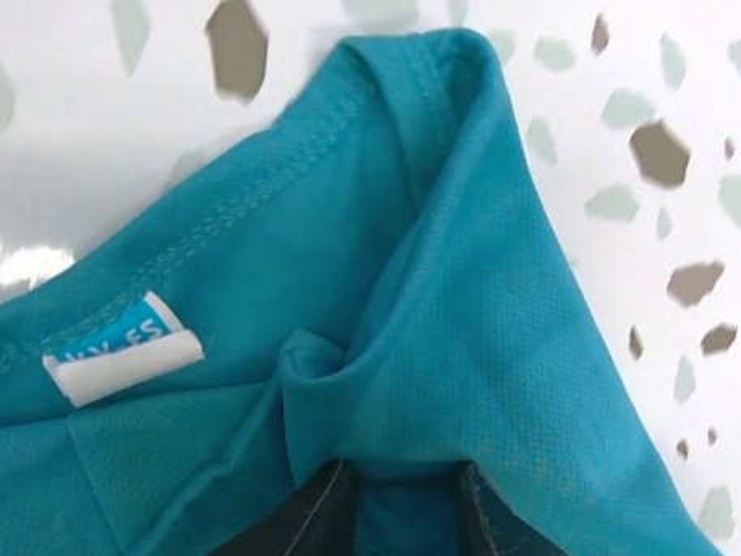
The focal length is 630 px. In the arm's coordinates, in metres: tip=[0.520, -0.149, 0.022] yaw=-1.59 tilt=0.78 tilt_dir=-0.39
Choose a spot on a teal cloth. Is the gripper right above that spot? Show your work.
Teal cloth: at (368, 274)
Where the gripper would land: (403, 472)
Error right in the picture ≈ -0.007 m
Error up in the picture ≈ 0.046 m
Picture right, in the arm's axes = (cos(yaw), sin(yaw)) = (cos(-1.59), sin(-1.59)) = (-0.019, -1.000)
Picture up, in the arm's axes = (-sin(yaw), cos(yaw)) = (1.000, -0.019)
Move = error right × picture right + error up × picture up = -0.007 × (-0.019, -1.000) + 0.046 × (1.000, -0.019) = (0.046, 0.006) m
Target = tip + move = (0.520, -0.149) + (0.046, 0.006) = (0.566, -0.143) m
Distance to move = √(0.046² + 0.006²) = 0.046 m
Lined up (within 0.02 m)? 0.046 ≥ 0.02, so no
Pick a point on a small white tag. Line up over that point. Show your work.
Small white tag: at (141, 347)
Where the gripper would land: (403, 472)
Error right in the picture ≈ -0.055 m
Error up in the picture ≈ 0.031 m
Picture right, in the arm's axes = (cos(yaw), sin(yaw)) = (cos(-1.59), sin(-1.59)) = (-0.019, -1.000)
Picture up, in the arm's axes = (-sin(yaw), cos(yaw)) = (1.000, -0.019)
Move = error right × picture right + error up × picture up = -0.055 × (-0.019, -1.000) + 0.031 × (1.000, -0.019) = (0.032, 0.054) m
Target = tip + move = (0.520, -0.149) + (0.032, 0.054) = (0.552, -0.095) m
Distance to move = √(0.032² + 0.054²) = 0.063 m
Lined up before the move (within 0.02 m)? 0.063 ≥ 0.02, so no
